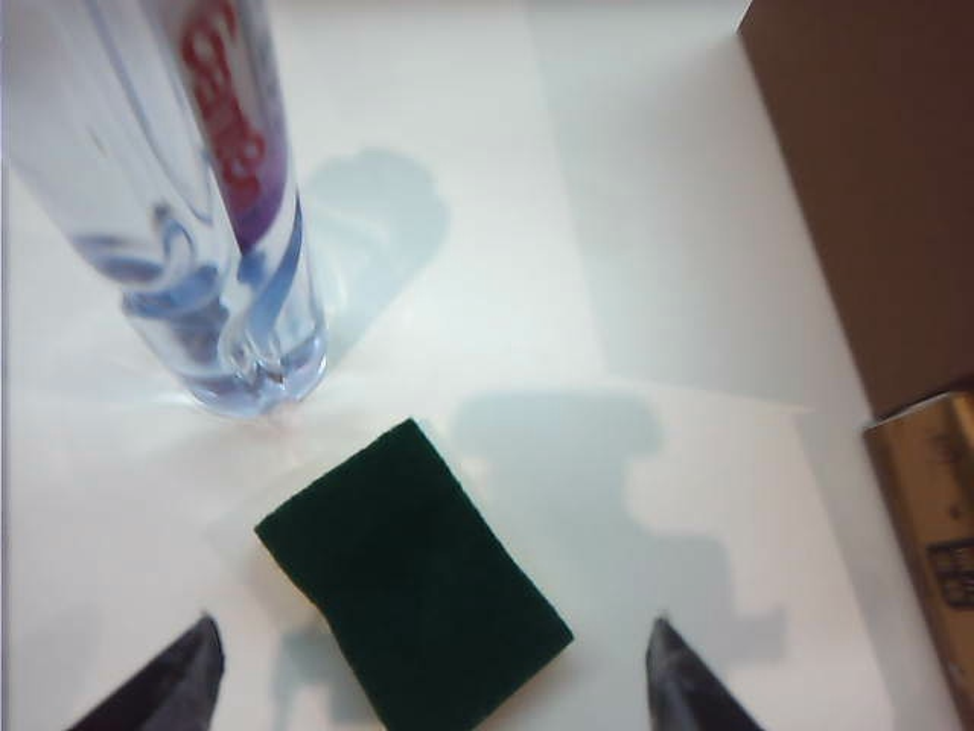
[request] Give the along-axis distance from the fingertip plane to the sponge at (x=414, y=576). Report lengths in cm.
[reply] Around 11.5 cm to go.
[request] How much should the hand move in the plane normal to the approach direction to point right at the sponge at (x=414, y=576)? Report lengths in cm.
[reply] You'd move 2.2 cm left and 10.6 cm down.
